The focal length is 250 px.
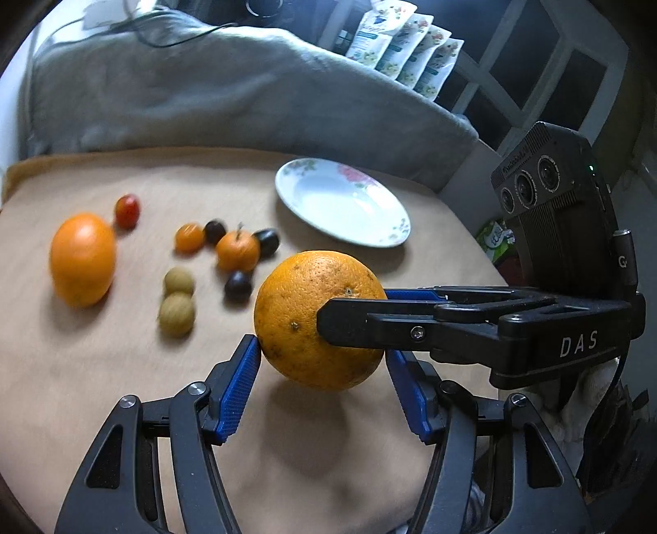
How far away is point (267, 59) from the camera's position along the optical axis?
223 millimetres

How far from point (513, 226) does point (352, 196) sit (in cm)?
24.9

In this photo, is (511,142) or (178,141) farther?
(511,142)

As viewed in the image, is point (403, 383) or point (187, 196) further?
point (187, 196)

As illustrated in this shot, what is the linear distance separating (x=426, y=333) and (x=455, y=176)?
0.557m

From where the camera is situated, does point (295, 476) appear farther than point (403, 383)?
Yes

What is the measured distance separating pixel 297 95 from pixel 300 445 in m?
0.371

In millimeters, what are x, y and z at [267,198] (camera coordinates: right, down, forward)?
(-68, -89, 288)

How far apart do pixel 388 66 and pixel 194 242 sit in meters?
0.556

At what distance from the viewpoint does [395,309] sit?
3.38 inches

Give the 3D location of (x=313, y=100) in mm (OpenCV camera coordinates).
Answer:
(-14, -235, 286)

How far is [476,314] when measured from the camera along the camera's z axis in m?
0.071

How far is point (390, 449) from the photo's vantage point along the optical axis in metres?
0.145

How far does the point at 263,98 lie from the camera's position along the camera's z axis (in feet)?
0.843

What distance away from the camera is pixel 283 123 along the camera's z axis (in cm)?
29.7

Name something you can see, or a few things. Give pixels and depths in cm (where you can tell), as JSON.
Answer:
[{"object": "small red cherry tomato", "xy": [127, 210], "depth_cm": 17.8}, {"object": "tan-cloth-covered counter", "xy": [103, 370]}]

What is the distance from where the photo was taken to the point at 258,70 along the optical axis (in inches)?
9.02

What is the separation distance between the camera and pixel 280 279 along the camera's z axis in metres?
0.112
